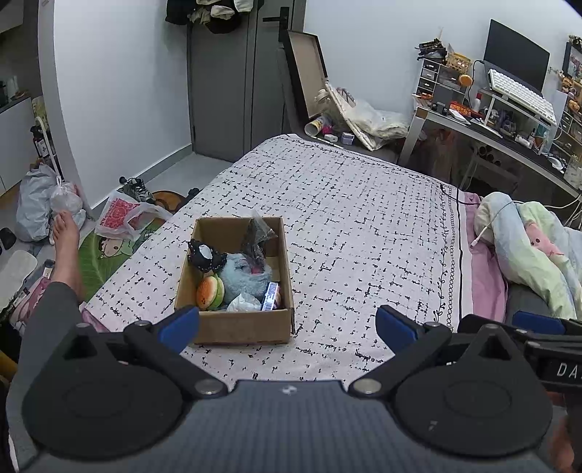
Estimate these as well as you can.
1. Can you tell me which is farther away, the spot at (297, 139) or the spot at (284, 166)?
The spot at (297, 139)
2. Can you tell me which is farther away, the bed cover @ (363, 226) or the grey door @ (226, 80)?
The grey door
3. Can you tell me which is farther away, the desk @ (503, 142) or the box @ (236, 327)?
The desk
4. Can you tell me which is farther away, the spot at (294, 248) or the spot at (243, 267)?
The spot at (294, 248)
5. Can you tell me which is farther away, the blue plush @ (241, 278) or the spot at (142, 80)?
The spot at (142, 80)
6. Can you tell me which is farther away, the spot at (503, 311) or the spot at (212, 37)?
The spot at (212, 37)
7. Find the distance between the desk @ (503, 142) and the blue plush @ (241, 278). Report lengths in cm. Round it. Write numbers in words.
Ninety-four centimetres
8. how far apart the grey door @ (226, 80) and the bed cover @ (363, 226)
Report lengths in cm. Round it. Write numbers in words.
One hundred thirty-three centimetres
